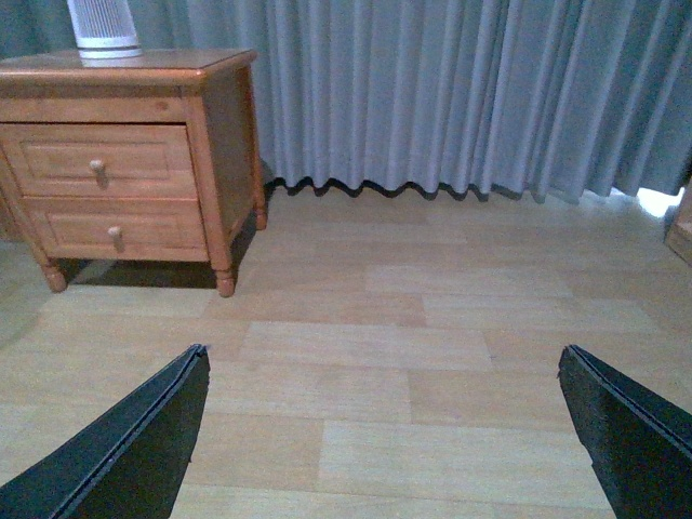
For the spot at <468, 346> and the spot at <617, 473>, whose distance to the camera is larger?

The spot at <468, 346>

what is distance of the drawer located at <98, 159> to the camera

Around 84.6 cm

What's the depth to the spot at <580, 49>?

Around 114.9 cm

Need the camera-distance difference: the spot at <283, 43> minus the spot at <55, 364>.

Around 34.3 cm

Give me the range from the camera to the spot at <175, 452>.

Around 8.5 cm

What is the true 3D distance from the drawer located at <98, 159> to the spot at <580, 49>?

Around 121.9 cm

